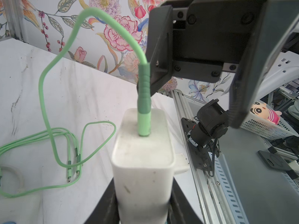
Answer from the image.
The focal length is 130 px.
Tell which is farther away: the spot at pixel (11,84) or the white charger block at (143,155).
spot at pixel (11,84)
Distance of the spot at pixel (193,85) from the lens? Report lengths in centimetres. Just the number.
69
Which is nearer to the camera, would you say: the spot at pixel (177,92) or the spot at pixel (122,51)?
spot at pixel (122,51)
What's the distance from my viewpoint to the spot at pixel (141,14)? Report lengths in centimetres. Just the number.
49
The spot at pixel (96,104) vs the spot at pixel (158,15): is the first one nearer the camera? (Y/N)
N
